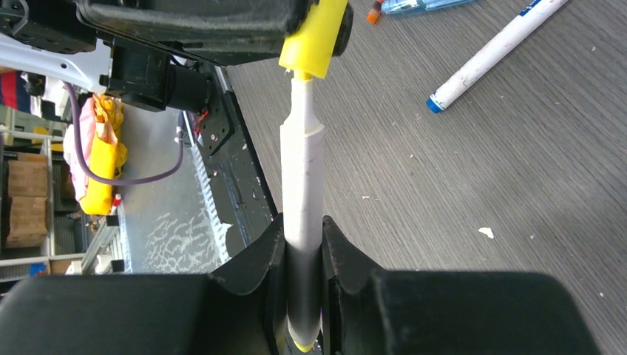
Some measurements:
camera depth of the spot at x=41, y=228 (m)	3.228
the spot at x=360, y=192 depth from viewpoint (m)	0.304
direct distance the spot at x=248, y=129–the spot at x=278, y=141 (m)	0.067
